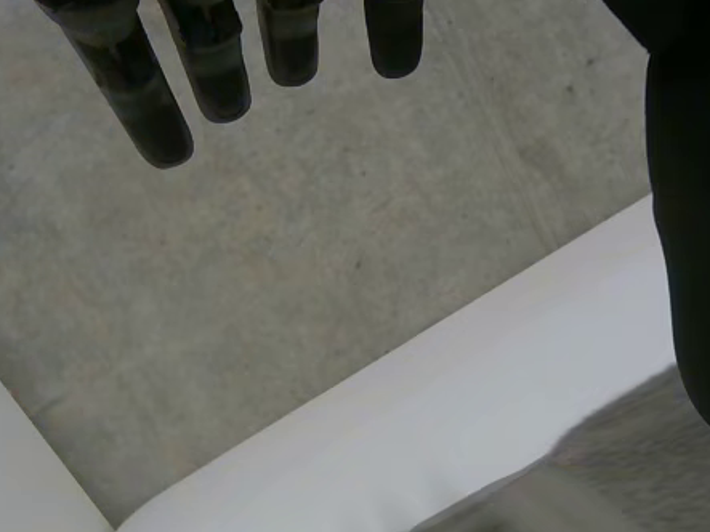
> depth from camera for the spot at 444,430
Around 42 cm
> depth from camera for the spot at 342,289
Around 68 cm
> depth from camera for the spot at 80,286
Around 65 cm
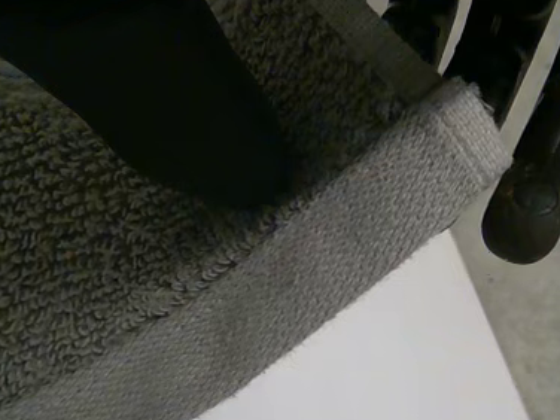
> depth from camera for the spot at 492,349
Around 53 cm
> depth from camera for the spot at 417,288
Around 44 cm
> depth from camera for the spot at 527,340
Around 54 cm
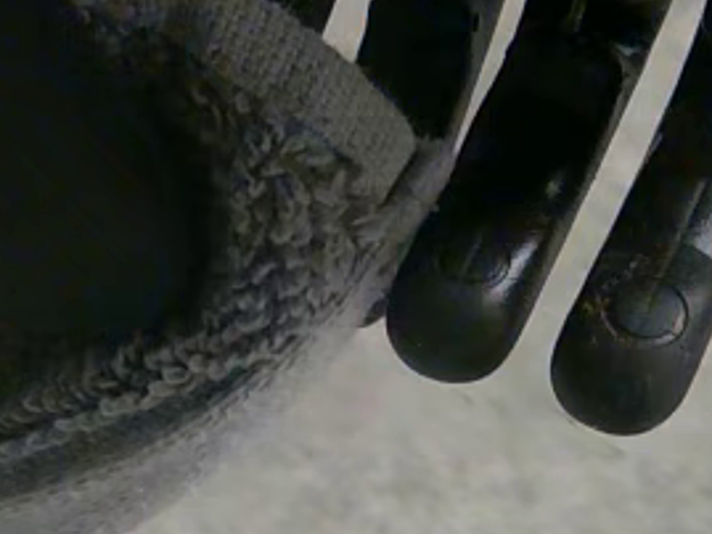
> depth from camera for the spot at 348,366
Around 64 cm
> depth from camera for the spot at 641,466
Around 61 cm
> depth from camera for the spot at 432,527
Around 62 cm
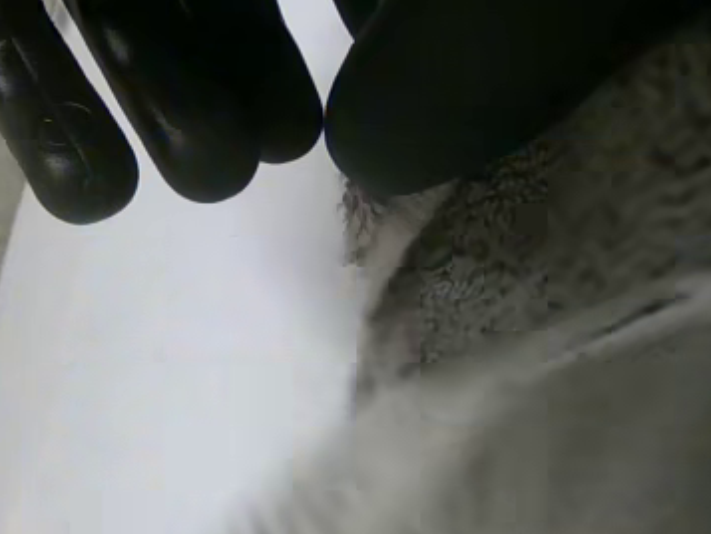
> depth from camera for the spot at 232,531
Around 24 cm
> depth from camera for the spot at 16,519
Around 40 cm
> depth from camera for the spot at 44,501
Around 37 cm
